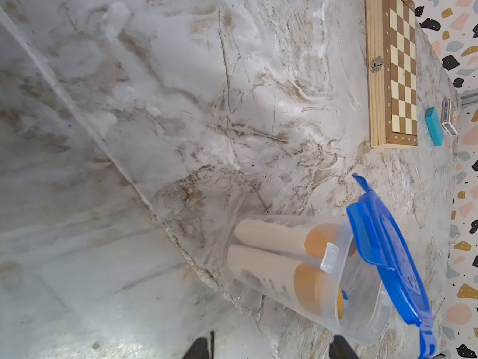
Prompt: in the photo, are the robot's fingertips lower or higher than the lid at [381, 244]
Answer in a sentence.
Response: The robot's fingertips are lower in the photo.

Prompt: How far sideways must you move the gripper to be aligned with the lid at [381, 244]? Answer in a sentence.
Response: The sideways correction needed to align the end effector with the lid at [381, 244] is 6.6 centimetres right.

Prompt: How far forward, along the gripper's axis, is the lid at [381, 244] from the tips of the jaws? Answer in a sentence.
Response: The approach depth from the fingertips to the lid at [381, 244] is about 6.3 centimetres.

